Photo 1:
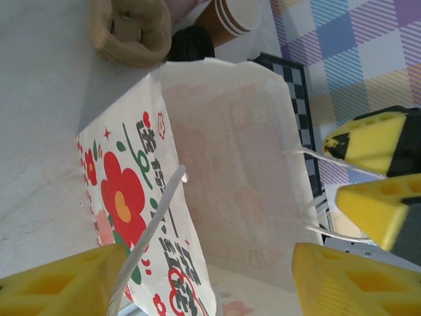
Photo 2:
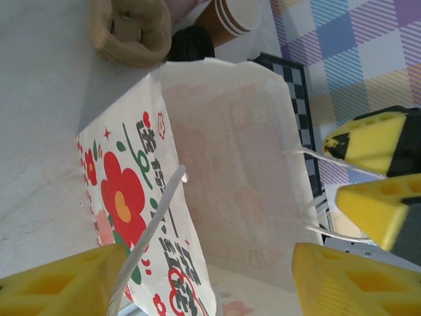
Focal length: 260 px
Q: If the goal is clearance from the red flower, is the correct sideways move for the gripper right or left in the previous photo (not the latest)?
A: Right.
